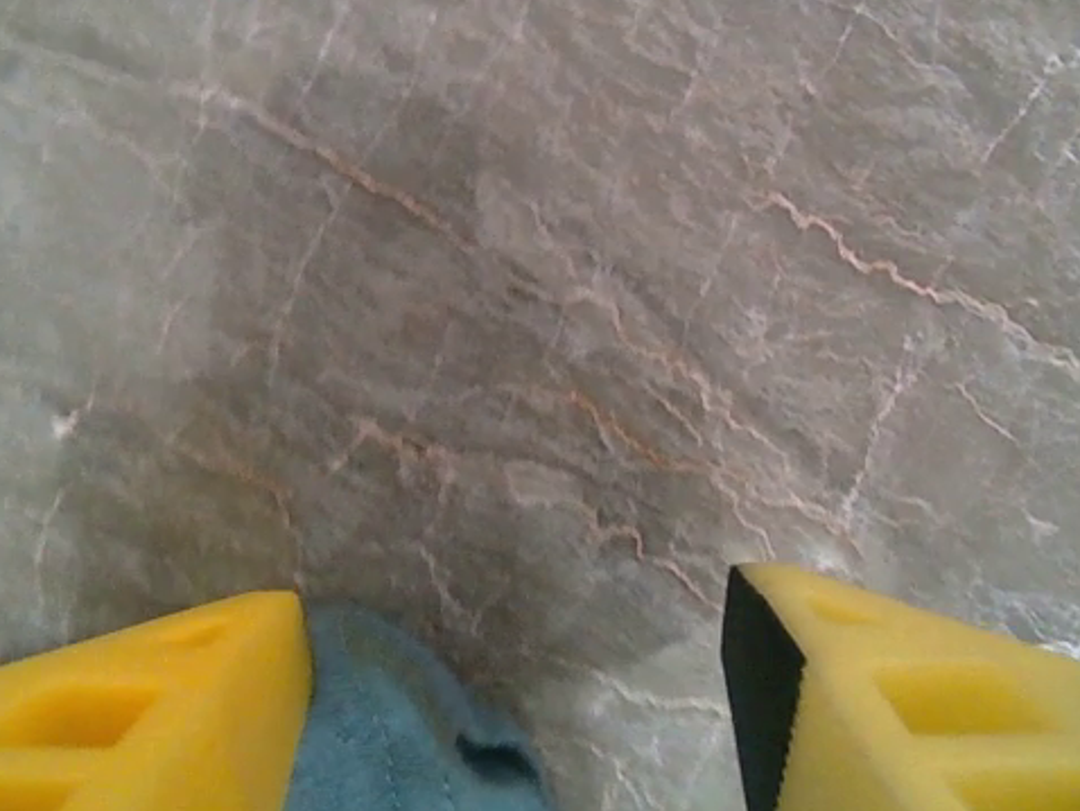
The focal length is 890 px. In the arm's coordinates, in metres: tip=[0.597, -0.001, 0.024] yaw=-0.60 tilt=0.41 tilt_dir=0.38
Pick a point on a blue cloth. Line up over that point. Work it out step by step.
Blue cloth: at (403, 746)
Where the gripper would land: (499, 590)
Offset right in the picture ≈ -0.012 m
Offset up in the picture ≈ -0.014 m
Picture right, in the arm's axes = (cos(yaw), sin(yaw)) = (cos(-0.60), sin(-0.60)) = (0.825, -0.565)
Picture up, in the arm's axes = (-sin(yaw), cos(yaw)) = (0.565, 0.825)
Move = offset right × picture right + offset up × picture up = -0.012 × (0.825, -0.565) + (-0.014) × (0.565, 0.825) = (-0.018, -0.005) m
New position = tip + move = (0.597, -0.001) + (-0.018, -0.005) = (0.579, -0.006) m
Distance to move = √((-0.018)² + (-0.005)²) = 0.019 m
Lined up to begin with (within 0.02 m)? 0.019 < 0.02, so yes
